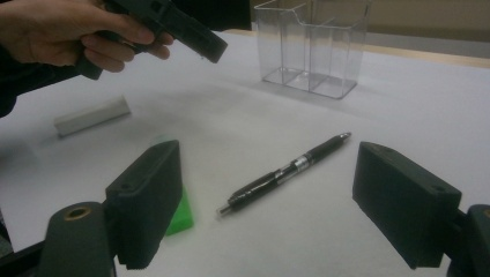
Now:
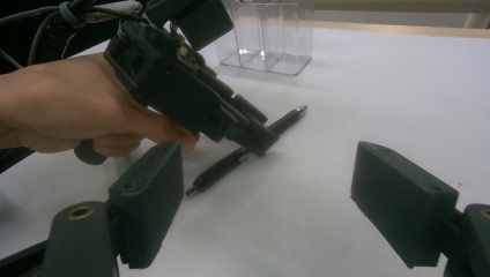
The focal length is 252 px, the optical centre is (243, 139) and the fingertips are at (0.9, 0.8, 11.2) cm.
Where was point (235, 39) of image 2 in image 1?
[280, 57]
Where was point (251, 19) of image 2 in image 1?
[299, 38]
